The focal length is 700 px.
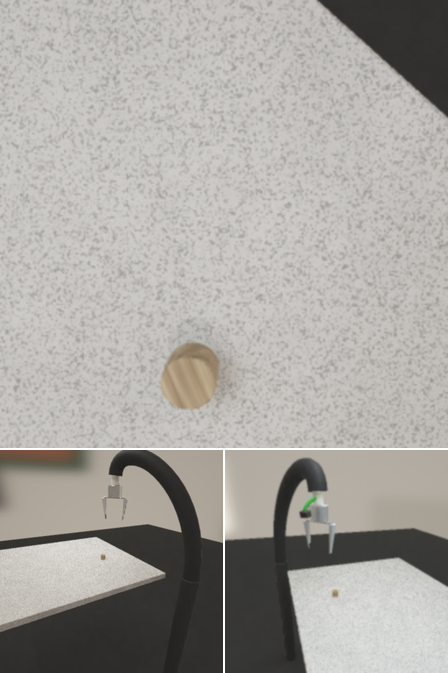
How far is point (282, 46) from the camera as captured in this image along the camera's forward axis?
39.4cm

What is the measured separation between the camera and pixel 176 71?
0.40 meters

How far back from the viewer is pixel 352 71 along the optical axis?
0.39 meters

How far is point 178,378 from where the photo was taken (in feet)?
1.30
